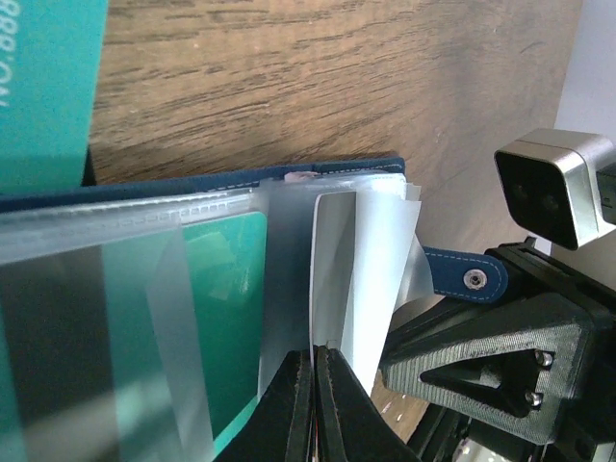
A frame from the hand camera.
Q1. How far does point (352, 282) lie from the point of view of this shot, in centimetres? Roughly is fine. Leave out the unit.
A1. 12

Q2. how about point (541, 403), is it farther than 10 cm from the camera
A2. yes

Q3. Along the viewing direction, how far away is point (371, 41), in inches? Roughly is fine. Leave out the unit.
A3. 5

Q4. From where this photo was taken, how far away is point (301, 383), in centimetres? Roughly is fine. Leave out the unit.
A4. 7

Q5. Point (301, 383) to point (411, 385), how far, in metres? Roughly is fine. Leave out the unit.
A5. 0.10

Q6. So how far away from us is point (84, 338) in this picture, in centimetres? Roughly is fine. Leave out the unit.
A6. 6

